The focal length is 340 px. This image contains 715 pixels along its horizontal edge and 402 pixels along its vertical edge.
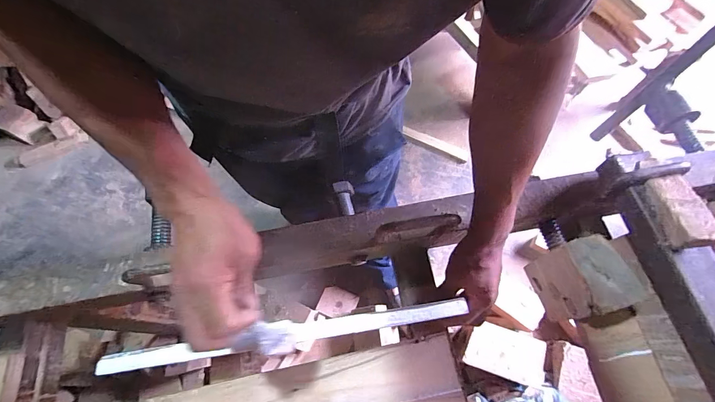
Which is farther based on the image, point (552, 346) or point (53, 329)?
point (552, 346)

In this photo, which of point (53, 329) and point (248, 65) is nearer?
point (248, 65)

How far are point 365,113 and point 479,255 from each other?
0.821 feet

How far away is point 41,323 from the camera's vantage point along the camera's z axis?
56.0cm

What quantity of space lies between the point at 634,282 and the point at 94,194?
172.3cm

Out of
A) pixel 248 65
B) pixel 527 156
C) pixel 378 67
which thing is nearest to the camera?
pixel 248 65

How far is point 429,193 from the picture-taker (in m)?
1.34

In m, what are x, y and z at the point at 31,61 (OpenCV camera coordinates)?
(-0.260, -0.111, 0.271)

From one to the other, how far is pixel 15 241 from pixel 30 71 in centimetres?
144.7

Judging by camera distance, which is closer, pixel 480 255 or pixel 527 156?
pixel 527 156

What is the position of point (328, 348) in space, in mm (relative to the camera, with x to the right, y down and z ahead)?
(-92, 467, 1080)

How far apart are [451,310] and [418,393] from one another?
5.17 inches

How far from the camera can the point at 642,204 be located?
448mm

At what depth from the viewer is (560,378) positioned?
3.378 feet

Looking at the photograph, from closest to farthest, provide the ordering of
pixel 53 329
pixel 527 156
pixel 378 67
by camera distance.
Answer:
pixel 378 67, pixel 527 156, pixel 53 329

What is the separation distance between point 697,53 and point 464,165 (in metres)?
0.76

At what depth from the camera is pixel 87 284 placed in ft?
1.57

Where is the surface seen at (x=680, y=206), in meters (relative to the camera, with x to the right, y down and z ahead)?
(0.394, 0.006, 0.414)

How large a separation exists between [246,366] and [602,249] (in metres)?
0.54

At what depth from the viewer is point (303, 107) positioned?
1.073ft

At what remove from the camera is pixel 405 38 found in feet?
0.93

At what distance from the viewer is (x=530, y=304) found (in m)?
1.09

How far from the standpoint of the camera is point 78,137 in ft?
4.62
